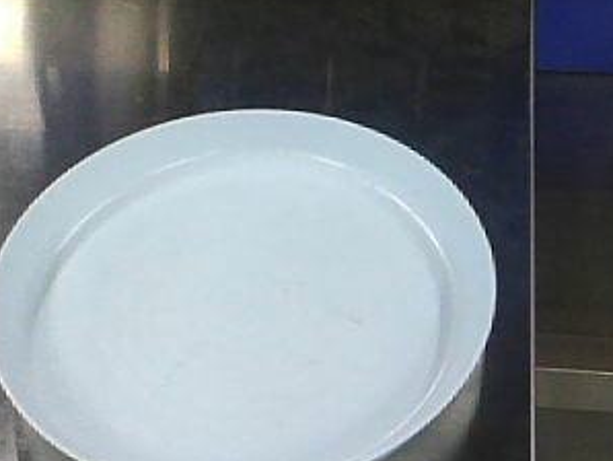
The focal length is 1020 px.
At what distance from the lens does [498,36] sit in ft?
1.629

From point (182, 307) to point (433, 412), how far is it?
0.106 m

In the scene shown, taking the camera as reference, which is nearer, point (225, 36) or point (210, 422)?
point (210, 422)

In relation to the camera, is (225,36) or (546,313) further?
(546,313)

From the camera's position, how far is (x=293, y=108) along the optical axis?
0.465m

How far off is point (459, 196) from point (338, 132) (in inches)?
2.47

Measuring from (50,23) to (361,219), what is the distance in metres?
0.211

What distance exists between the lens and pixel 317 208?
411mm

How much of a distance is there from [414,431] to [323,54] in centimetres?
22.7

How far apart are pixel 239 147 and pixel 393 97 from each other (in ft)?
0.269

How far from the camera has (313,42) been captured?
0.498 metres

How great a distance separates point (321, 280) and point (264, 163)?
69mm

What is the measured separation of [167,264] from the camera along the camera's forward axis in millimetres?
394

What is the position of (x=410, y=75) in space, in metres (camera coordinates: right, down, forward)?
(0.048, -0.073, 0.478)

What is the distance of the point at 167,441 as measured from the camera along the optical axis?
1.114 feet

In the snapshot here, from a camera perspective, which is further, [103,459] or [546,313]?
[546,313]

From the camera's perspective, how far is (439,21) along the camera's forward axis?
1.662 feet

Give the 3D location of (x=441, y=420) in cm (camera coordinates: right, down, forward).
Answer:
(4.6, 6.5, 34.5)

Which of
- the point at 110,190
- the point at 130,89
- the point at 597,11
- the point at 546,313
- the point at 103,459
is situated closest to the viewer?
the point at 103,459

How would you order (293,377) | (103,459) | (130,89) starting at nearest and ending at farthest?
(103,459), (293,377), (130,89)

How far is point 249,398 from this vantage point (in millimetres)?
349

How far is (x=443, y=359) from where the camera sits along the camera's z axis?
0.351 meters

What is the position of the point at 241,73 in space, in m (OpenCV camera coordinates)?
(-0.031, -0.074, 0.484)
